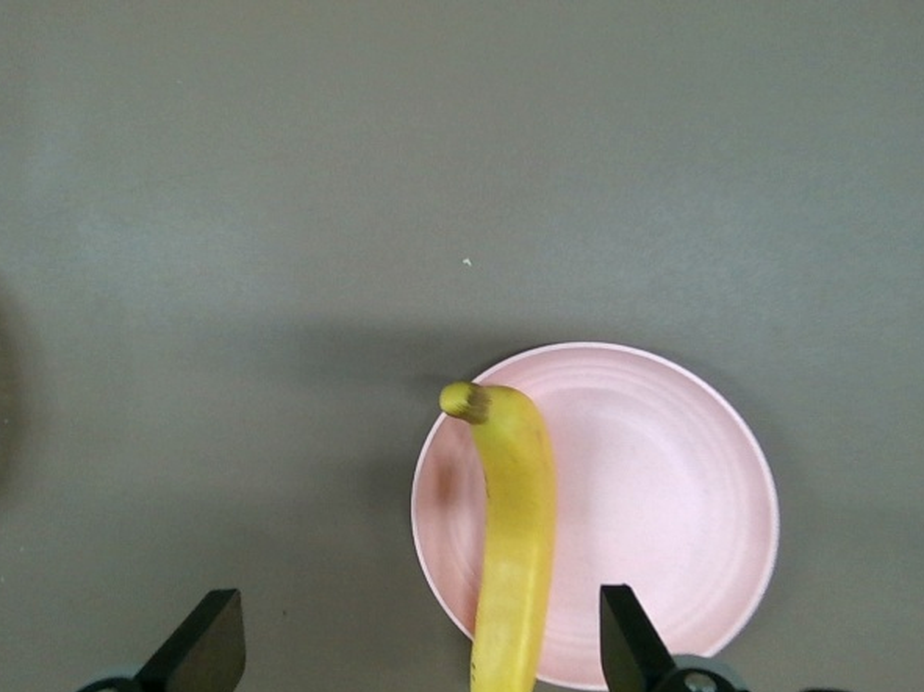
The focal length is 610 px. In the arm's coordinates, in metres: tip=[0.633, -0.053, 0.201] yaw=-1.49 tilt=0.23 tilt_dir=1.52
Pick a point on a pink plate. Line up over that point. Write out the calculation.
Pink plate: pixel (668, 499)
Spot straight below the gripper: (505, 467)
Offset right in the image ≈ 0.085 m
Offset up in the image ≈ -0.025 m
Image right, in the arm's axes = (cos(yaw), sin(yaw)) = (cos(-1.49), sin(-1.49)) = (0.081, -0.997)
Image up, in the arm's axes = (-sin(yaw), cos(yaw)) = (0.997, 0.081)
Move = offset right × image right + offset up × image up = 0.085 × (0.081, -0.997) + (-0.025) × (0.997, 0.081) = (-0.018, -0.087) m
New position = tip + move = (0.633, -0.053) + (-0.018, -0.087) = (0.615, -0.140) m
Length of the move = √((-0.018)² + (-0.087)²) = 0.089 m
Lined up to begin with (within 0.02 m)? 0.089 ≥ 0.02, so no
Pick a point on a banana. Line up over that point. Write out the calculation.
Banana: pixel (505, 417)
Spot straight below the gripper: (505, 467)
Offset right in the image ≈ 0.000 m
Offset up in the image ≈ 0.026 m
Image right, in the arm's axes = (cos(yaw), sin(yaw)) = (cos(-1.49), sin(-1.49)) = (0.081, -0.997)
Image up, in the arm's axes = (-sin(yaw), cos(yaw)) = (0.997, 0.081)
Move = offset right × image right + offset up × image up = 0.000 × (0.081, -0.997) + 0.026 × (0.997, 0.081) = (0.026, 0.002) m
New position = tip + move = (0.633, -0.053) + (0.026, 0.002) = (0.659, -0.051) m
Length of the move = √(0.026² + 0.002²) = 0.026 m
Lined up to begin with (within 0.02 m)? 0.026 ≥ 0.02, so no
